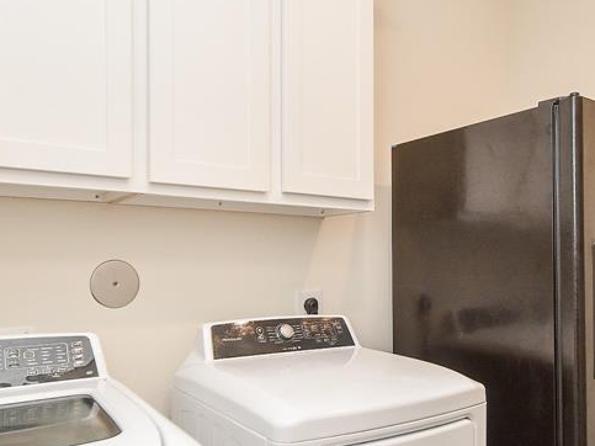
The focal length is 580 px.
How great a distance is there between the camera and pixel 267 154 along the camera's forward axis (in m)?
1.77

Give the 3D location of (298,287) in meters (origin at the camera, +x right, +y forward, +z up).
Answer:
(0.01, 2.19, -0.25)

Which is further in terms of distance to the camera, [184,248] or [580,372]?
[184,248]

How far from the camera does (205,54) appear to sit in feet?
5.49

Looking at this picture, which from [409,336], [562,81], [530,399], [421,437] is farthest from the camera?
[562,81]

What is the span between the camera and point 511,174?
1813mm

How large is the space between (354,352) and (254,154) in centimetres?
75

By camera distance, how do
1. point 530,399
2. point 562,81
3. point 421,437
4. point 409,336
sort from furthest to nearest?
1. point 562,81
2. point 409,336
3. point 530,399
4. point 421,437

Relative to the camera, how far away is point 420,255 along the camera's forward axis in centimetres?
218

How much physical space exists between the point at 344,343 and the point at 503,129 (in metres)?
0.91

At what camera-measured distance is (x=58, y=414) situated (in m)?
1.34

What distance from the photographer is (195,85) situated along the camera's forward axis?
165 cm

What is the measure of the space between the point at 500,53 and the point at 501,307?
5.60 feet

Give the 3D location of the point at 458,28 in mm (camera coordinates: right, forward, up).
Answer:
(789, 2800, 934)

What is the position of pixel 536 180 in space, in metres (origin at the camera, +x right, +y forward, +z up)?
(0.73, 1.73, 0.13)

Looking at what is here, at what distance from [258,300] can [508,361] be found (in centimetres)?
88

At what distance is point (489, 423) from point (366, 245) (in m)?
0.85

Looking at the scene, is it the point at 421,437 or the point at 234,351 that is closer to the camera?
the point at 421,437

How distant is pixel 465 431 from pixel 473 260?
2.11ft

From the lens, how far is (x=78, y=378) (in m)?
1.53

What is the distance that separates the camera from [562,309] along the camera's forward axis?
1630 mm

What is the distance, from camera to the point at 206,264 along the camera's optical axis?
200 centimetres
